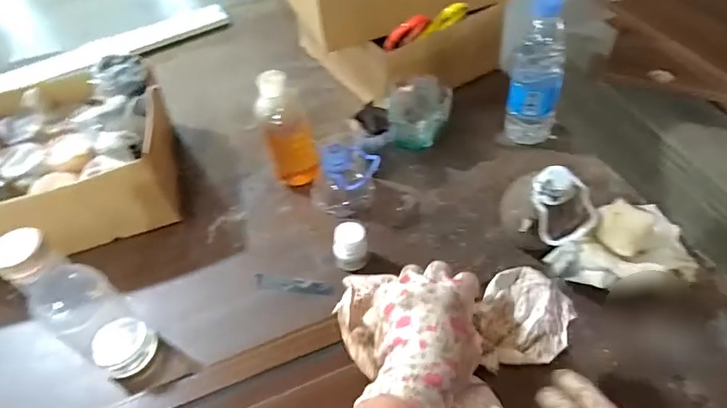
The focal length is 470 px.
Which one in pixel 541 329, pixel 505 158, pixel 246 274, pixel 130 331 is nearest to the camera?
pixel 541 329

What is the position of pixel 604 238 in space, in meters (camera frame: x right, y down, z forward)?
(0.261, 0.038, 0.511)

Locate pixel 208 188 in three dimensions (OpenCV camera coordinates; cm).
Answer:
(-23.1, -2.3, 70.3)

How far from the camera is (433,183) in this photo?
0.674 meters

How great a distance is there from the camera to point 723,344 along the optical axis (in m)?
0.489

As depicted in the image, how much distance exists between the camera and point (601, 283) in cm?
50.5

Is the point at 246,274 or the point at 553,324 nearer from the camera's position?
the point at 553,324

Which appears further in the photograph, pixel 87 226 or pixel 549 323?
pixel 87 226

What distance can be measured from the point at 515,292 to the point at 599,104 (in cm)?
72.4

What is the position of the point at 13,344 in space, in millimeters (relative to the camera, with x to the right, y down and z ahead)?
(-410, 165, 554)

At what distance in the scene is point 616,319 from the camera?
524 millimetres

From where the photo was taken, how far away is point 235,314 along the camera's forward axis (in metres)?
0.569

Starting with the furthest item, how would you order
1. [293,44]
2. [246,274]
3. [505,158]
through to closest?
[293,44]
[505,158]
[246,274]

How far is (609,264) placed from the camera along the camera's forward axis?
0.495 meters

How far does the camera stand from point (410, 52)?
680mm

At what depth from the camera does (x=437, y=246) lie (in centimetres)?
60.3

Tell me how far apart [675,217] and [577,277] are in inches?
15.91

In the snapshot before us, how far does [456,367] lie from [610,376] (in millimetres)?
231

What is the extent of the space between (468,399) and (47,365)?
47.0 cm

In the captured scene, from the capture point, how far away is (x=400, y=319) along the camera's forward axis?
1.238 ft

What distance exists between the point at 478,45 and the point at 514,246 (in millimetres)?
317

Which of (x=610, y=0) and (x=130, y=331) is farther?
(x=610, y=0)

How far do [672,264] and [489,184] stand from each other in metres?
0.234
